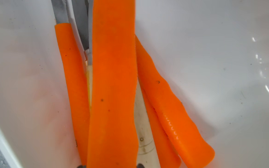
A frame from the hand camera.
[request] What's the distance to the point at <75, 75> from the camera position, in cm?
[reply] Roughly 14.4 cm from the viewpoint.
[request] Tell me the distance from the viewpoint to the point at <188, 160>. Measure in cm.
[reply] Its depth is about 16.5 cm.
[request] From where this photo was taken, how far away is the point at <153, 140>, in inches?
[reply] Maybe 5.5 in.
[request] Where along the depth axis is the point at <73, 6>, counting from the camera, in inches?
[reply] Approximately 5.1 in.
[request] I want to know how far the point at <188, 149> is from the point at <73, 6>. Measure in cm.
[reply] The distance is about 16.6 cm.
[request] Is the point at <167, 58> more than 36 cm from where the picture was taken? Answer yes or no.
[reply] No
